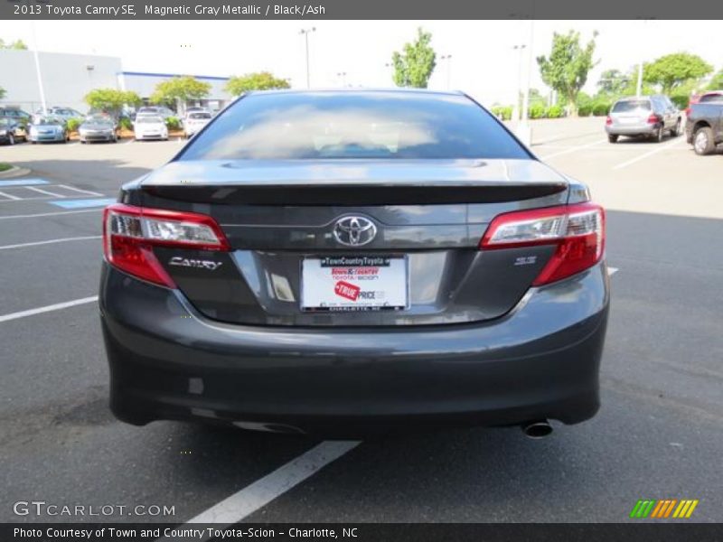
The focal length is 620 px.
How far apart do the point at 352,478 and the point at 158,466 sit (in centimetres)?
85

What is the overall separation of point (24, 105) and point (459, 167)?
62.4 meters

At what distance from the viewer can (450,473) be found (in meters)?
2.65

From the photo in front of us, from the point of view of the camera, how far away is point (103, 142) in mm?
31453

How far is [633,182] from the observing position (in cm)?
1384

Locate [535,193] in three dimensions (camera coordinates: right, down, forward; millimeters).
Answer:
(608, -270, 2162)

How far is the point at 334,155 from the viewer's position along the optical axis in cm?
267

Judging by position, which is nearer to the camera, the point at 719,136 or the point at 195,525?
the point at 195,525

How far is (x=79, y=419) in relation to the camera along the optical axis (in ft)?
10.2

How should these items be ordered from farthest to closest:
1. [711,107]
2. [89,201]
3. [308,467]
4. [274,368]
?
[711,107] → [89,201] → [308,467] → [274,368]

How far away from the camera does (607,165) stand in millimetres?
17281

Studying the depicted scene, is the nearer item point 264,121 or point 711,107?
point 264,121

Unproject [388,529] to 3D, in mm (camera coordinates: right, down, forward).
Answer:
(99, 966, 2309)

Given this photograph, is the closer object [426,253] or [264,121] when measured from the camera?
[426,253]

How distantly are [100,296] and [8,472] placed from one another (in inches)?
39.0

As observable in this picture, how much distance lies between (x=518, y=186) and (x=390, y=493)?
4.35 ft

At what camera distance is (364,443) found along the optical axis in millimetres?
2910

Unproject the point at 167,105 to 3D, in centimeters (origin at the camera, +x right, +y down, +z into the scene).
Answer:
(-1711, -1464, 5462)

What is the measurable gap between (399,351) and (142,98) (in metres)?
67.3

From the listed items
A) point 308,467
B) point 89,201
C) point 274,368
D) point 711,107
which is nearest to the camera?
point 274,368

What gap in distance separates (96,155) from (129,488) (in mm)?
23053

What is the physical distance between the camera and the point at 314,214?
207 centimetres

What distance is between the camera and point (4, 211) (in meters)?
10.1
